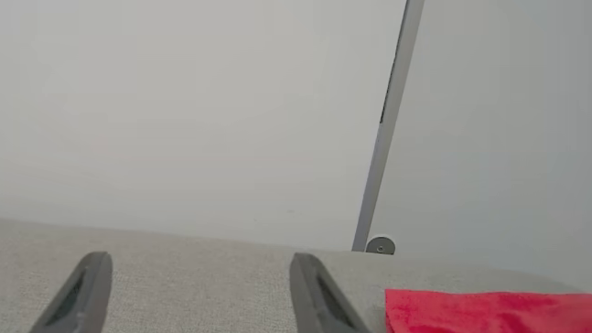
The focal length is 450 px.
Q1. Tell me the distance from the camera to point (x=286, y=117).
A1. 25.0 inches

Q2. Compute the norm of the vector from point (x=54, y=75) to point (x=369, y=69).
A2. 16.5 inches

Q3. Tell me whether point (x=153, y=279) is closer to the camera than point (x=35, y=122).
A3. yep

Q4. I'd like to know the distance between point (x=153, y=279) and point (x=4, y=255).
A4. 5.5 inches

Q5. Answer this for the image: point (x=4, y=255) closer to the camera than point (x=54, y=75)?
A5. yep

